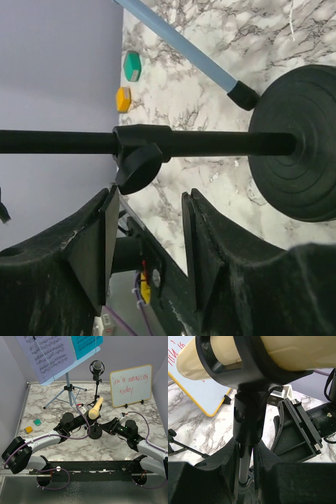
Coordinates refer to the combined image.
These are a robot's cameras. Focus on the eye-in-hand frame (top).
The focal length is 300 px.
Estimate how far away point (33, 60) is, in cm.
68.2
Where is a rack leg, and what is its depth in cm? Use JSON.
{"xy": [176, 43], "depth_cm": 26.0}
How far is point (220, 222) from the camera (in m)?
0.10
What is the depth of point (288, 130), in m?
0.22
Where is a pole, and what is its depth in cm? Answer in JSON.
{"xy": [207, 143], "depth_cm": 18.0}
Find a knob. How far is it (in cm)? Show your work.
Location: (139, 163)
Edge pixels: (117, 185), (161, 152)
Span in pixels = √((161 − 117)² + (185 − 152)²) = 55 px
Actual span ≈ 2.7 cm
Distance = focal length × actual span / span in pixels = 300 × 2.7 / 55 = 14.7 cm
